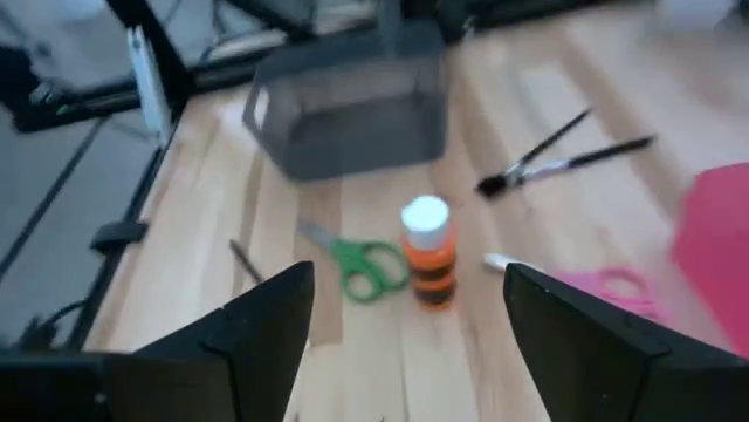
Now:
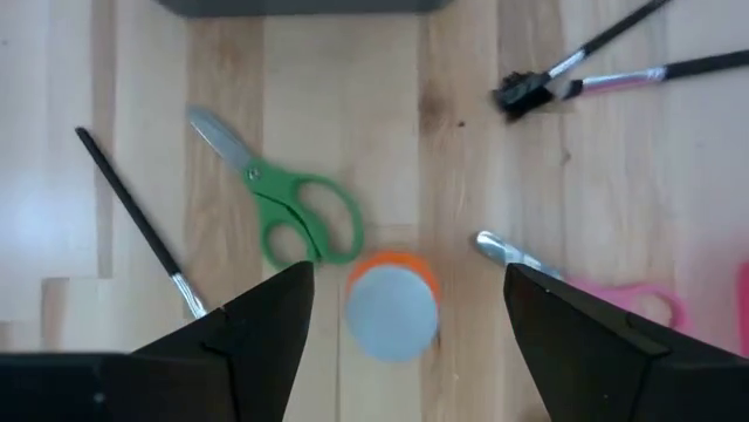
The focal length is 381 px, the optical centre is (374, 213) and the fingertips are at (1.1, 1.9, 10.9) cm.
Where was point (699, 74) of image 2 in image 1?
[590, 163]
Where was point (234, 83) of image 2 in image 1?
[324, 208]
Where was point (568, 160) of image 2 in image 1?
[529, 214]
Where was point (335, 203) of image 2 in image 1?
[389, 257]
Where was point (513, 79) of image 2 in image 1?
[484, 180]
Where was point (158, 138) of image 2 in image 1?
[277, 240]
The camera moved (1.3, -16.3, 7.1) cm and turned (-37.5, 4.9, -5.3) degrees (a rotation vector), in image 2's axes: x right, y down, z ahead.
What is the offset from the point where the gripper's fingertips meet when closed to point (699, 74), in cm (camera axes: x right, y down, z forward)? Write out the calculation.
In image 1: (590, 163)
Lens distortion: small
Corrected for the turn = (590, 163) rotated by (37.5, -4.9, 5.3) degrees = (634, -123)
Parallax in y = -123 - 74 = -197 px
Pixels from centre = -123 - 213 = -336 px
Depth = (focal length * move down - pixels from centre * move ahead) / parallax = (381 * (-16.3) - (-336) * 7.1) / (-197) = (-6210.3 - (-2385.6)) / (-197) = -3824.7 / (-197) = 19.4 cm
Right of the camera ~ 16.7 cm
Down from the camera ~ -7.1 cm
Offset = (right, down, depth) - fingertips = (16.7, -7.1, 19.4) - (1.1, 1.9, 10.9) = (15.6, -9.0, 8.5) cm
Between the fingers? no
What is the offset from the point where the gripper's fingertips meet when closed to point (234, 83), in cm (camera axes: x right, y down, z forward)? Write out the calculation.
In image 1: (324, 208)
Lens distortion: small
Corrected for the turn = (324, 208) rotated by (37.5, -4.9, 5.3) degrees = (285, -99)
Parallax in y = -99 - 83 = -182 px
Pixels from centre = -99 - 213 = -312 px
Depth = (focal length * move down - pixels from centre * move ahead) / parallax = (381 * (-16.3) - (-312) * 7.1) / (-182) = (-6210.3 - (-2215.2)) / (-182) = -3995.1 / (-182) = 22.0 cm
Right of the camera = (x - centre x) * depth / focal length = (234 - 374) * 22.0 / 381 = -8.1 cm
Down from the camera = (y - centre y) * depth / focal length = (83 - 213) * 22.0 / 381 = -7.5 cm
Offset = (right, down, depth) - fingertips = (-8.1, -7.5, 22.0) - (1.1, 1.9, 10.9) = (-9.2, -9.4, 11.1) cm
Between the fingers? no
